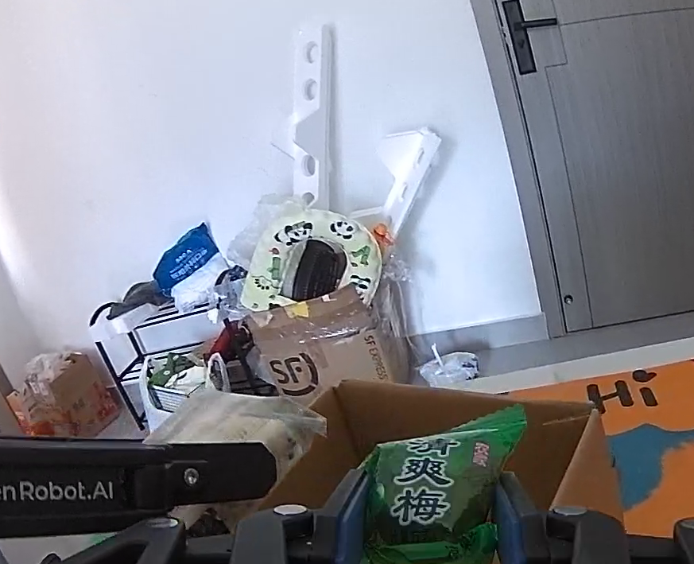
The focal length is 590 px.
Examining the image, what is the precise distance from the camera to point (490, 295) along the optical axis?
195.9 centimetres

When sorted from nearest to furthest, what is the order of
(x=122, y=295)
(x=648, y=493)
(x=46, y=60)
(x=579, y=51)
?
(x=648, y=493) < (x=579, y=51) < (x=46, y=60) < (x=122, y=295)

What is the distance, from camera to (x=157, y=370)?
1947 millimetres

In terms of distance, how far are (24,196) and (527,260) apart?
2039 mm

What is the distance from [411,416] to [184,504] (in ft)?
0.585

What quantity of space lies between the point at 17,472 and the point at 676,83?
1.900 metres

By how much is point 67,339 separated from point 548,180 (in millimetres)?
2121

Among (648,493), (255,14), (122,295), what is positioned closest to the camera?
(648,493)

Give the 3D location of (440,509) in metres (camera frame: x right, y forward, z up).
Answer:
(0.019, 0.119, -0.048)

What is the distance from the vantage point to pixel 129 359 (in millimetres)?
2283

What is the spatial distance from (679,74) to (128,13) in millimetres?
1835

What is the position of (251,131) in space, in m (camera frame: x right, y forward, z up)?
(-0.325, 1.937, 0.503)

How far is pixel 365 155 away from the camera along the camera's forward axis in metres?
1.876

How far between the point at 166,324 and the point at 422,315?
936mm

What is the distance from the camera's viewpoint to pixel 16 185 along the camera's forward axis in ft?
7.411

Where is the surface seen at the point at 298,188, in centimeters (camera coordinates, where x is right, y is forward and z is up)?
(-15.6, 187.1, 29.4)

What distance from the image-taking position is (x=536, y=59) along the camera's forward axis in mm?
1638

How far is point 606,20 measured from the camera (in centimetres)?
153.7

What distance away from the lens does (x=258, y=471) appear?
0.186 metres

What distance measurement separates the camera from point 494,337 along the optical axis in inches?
79.10

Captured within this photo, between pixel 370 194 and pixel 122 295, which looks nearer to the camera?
pixel 370 194

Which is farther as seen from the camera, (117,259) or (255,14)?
(117,259)

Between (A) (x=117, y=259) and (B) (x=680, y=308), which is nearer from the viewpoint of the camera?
(B) (x=680, y=308)
